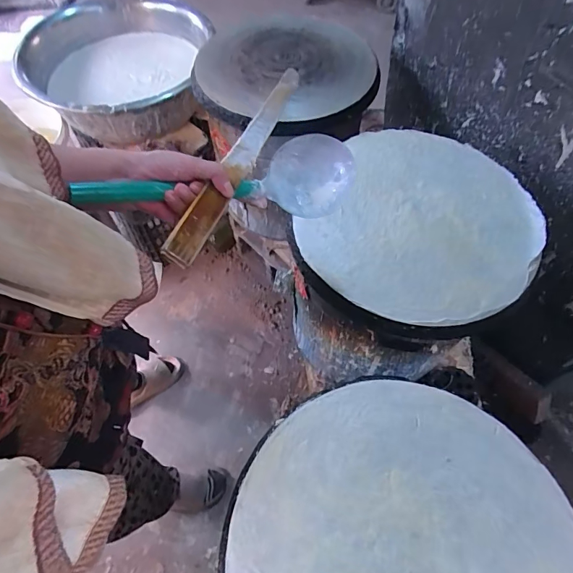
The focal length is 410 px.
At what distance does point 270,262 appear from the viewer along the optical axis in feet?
4.725

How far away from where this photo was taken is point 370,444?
0.489 metres

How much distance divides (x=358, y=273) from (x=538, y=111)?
476 mm

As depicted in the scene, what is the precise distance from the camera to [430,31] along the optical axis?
0.863 meters

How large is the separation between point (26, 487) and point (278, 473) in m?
0.319

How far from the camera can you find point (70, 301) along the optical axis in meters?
0.298

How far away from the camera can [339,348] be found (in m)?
0.768

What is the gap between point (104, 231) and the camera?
285 mm

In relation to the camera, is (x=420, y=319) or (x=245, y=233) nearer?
(x=420, y=319)

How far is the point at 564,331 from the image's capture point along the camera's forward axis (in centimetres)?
104.6

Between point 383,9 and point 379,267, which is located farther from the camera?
point 383,9

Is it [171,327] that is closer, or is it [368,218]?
[368,218]

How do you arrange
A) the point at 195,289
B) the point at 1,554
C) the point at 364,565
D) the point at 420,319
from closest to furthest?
the point at 1,554 → the point at 364,565 → the point at 420,319 → the point at 195,289

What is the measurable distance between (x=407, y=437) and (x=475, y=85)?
714 millimetres

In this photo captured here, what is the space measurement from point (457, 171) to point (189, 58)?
2.922 feet

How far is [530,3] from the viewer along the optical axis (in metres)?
0.657

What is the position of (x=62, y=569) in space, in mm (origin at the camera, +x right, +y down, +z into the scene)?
(-112, 142, 205)

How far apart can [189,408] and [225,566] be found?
1000 mm

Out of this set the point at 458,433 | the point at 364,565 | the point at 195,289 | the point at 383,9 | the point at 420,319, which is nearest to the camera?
the point at 364,565

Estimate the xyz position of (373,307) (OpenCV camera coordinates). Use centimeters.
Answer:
(12.2, 3.0, 57.4)

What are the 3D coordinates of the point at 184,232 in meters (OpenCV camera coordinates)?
(-0.096, -0.051, 0.388)

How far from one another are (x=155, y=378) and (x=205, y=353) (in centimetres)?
19.0

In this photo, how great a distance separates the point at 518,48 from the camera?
711 millimetres
